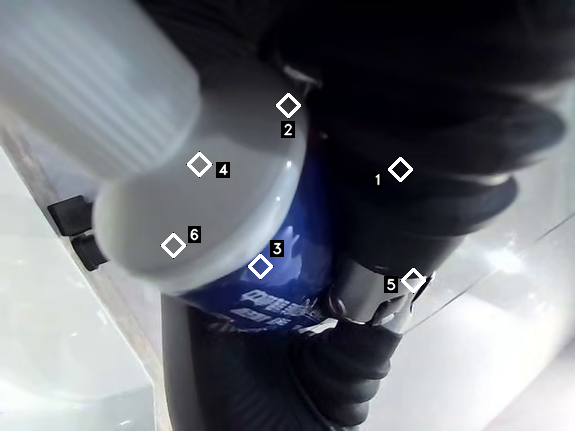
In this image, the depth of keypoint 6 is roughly 0.061 meters.
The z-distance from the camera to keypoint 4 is 0.060 meters.
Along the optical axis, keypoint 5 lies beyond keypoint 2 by 0.023 meters.
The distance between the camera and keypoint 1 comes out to 0.061 meters.
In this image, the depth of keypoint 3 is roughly 0.073 meters.
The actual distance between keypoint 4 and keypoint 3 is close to 0.030 meters.
